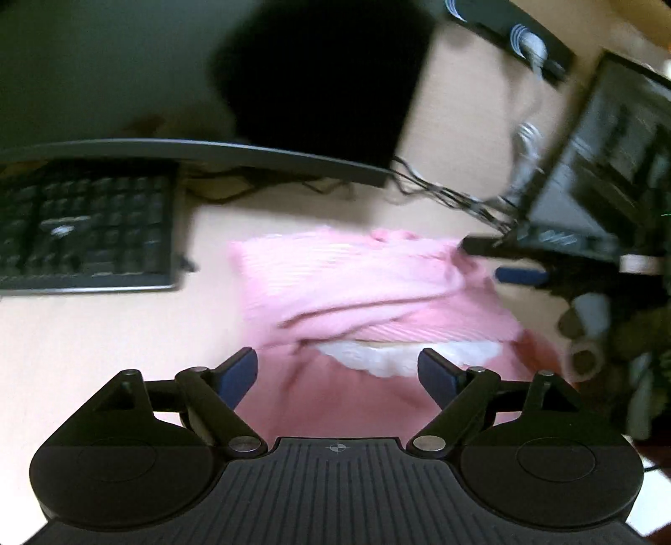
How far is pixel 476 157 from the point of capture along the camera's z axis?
0.48 metres

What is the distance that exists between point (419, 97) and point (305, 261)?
33.2 cm

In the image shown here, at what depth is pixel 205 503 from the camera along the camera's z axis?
0.04 meters

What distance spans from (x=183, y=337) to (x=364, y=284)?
0.14 metres

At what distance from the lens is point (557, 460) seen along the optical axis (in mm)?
47

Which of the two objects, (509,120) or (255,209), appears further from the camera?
(509,120)

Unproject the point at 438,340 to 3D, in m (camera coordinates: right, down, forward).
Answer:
(0.078, 0.045, 0.232)

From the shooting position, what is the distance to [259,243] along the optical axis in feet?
0.84

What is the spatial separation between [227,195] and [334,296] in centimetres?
19.6

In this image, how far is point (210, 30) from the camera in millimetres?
158

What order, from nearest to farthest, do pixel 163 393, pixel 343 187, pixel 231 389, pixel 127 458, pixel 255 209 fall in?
pixel 127 458 < pixel 163 393 < pixel 231 389 < pixel 255 209 < pixel 343 187

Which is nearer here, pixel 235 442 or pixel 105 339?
pixel 235 442

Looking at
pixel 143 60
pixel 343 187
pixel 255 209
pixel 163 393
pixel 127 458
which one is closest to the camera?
pixel 127 458

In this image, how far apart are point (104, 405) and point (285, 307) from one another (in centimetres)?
15.7

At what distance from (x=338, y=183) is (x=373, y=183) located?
174 mm

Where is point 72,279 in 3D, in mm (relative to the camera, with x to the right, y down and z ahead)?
(-205, -2, 182)

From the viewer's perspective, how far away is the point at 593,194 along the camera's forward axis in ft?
1.17

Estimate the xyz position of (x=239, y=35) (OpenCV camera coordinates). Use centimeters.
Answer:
(-6.9, -17.5, 16.5)

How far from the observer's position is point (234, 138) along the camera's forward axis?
8.56 inches

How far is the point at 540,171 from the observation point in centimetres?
46.1

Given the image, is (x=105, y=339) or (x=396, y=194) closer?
(x=105, y=339)

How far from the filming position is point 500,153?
0.48 m
